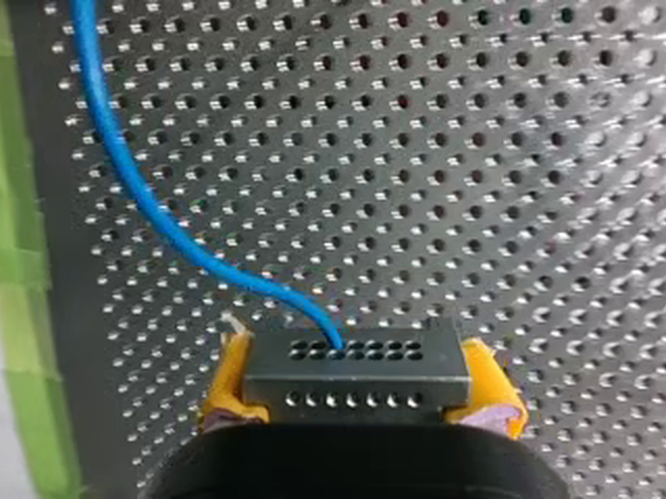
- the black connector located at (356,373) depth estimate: 11 cm
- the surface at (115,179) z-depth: 38 cm
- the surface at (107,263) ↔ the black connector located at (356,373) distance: 32 cm
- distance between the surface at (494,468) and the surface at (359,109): 28 cm
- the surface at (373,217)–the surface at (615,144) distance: 13 cm
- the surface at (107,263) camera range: 40 cm
